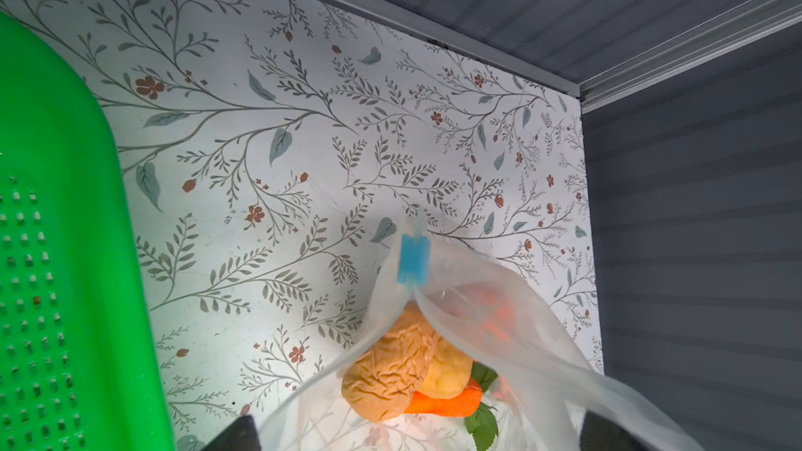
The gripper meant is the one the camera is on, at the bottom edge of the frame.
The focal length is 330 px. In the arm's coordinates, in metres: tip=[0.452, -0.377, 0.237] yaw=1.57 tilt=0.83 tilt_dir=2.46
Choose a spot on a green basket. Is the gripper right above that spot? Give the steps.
Green basket: pixel (60, 434)
Going straight down, the gripper lands at: (265, 345)
Offset right in the image ≈ -0.111 m
Offset up in the image ≈ -0.040 m
Image right, in the arm's axes = (cos(yaw), sin(yaw)) = (cos(1.57), sin(1.57)) = (0.001, 1.000)
Image up, in the arm's axes = (-sin(yaw), cos(yaw)) = (-1.000, 0.001)
Move = offset right × image right + offset up × image up = -0.111 × (0.001, 1.000) + (-0.040) × (-1.000, 0.001) = (0.040, -0.111) m
Target = tip + move = (0.452, -0.377) + (0.040, -0.111) = (0.492, -0.488) m
Distance to move = √(0.040² + (-0.111)²) = 0.118 m
Lined up (within 0.02 m)? 0.118 ≥ 0.02, so no
